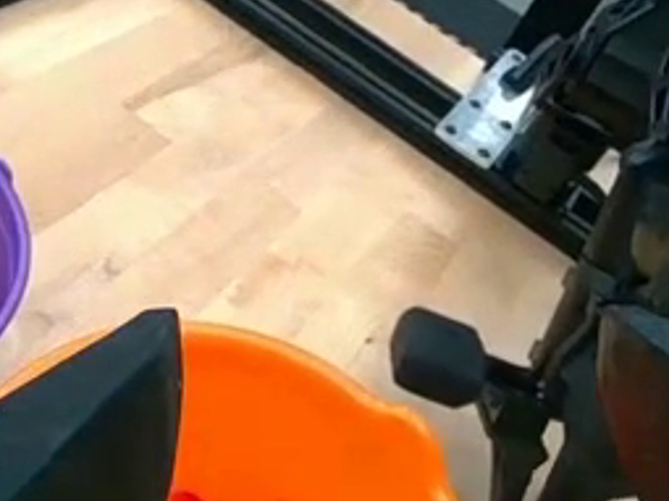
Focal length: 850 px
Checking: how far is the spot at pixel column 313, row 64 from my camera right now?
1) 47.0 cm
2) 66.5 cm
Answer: 2
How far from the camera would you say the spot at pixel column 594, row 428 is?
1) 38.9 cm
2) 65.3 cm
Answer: 1
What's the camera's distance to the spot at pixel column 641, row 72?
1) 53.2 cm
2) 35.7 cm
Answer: 1
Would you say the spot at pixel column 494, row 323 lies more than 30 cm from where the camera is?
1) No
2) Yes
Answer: 2
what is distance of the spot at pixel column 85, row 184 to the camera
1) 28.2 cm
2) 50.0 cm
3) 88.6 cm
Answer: 2
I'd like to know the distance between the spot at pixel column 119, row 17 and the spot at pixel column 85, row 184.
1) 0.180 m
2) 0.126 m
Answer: 1
